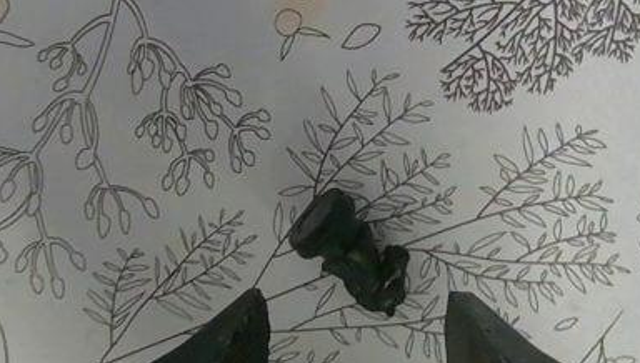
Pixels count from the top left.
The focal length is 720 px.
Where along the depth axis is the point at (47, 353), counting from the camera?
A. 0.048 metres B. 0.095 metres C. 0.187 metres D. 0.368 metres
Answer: C
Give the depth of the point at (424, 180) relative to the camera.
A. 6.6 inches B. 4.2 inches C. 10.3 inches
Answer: A
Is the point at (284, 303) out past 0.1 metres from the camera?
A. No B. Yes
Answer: B
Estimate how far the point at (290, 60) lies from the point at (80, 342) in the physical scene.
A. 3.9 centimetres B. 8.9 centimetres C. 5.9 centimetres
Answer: B
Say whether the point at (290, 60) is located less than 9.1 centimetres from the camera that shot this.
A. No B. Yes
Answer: A
